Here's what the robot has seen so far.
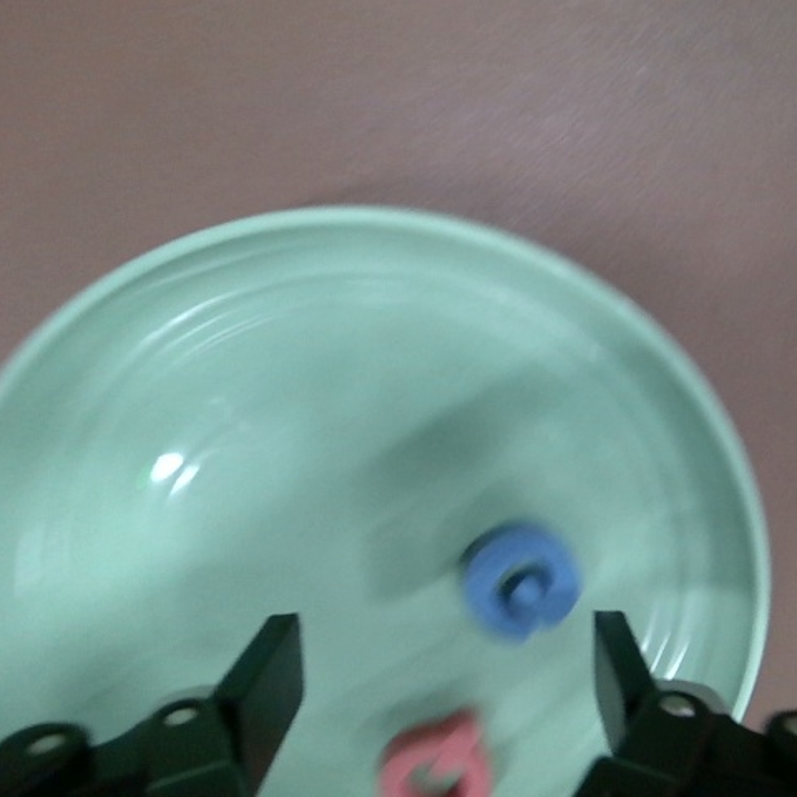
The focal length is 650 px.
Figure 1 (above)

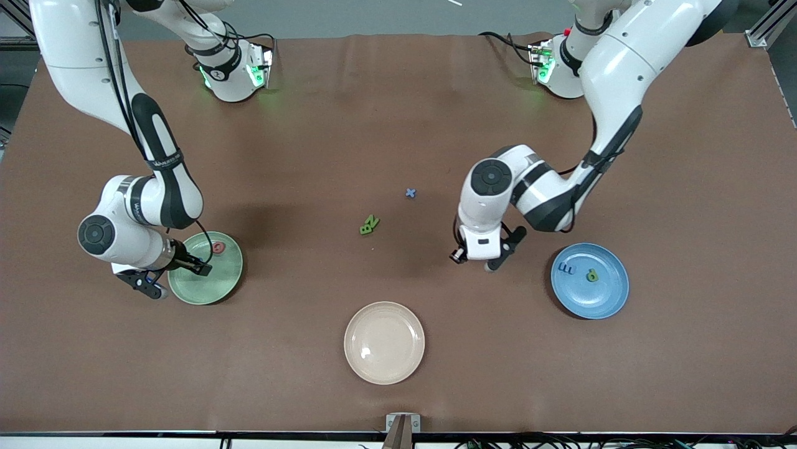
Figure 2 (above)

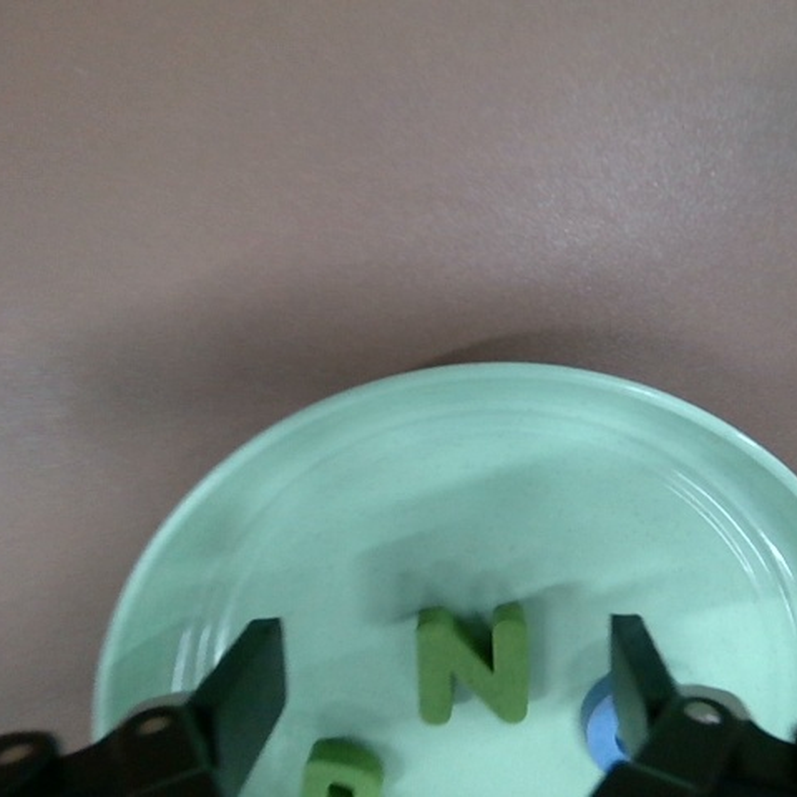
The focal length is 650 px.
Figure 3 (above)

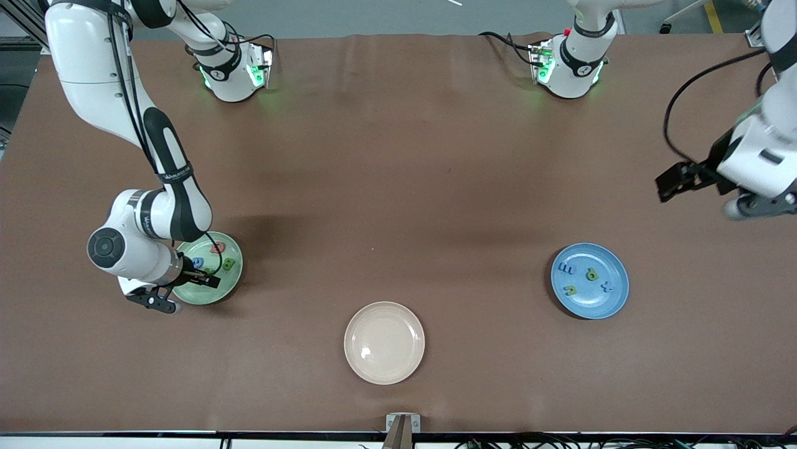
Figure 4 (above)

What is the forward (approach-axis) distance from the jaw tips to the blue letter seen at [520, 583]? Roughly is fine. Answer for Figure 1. That'd be 1cm.
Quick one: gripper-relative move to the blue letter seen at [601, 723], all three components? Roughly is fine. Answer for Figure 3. Move 4cm right, 3cm down and 1cm forward.
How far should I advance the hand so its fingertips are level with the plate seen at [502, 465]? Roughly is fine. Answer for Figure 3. Roughly 1cm ahead of the tips.
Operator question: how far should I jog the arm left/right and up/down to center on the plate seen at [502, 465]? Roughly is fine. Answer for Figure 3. 1cm right and 4cm up.
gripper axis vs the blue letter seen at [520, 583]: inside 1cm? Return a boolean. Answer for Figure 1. False
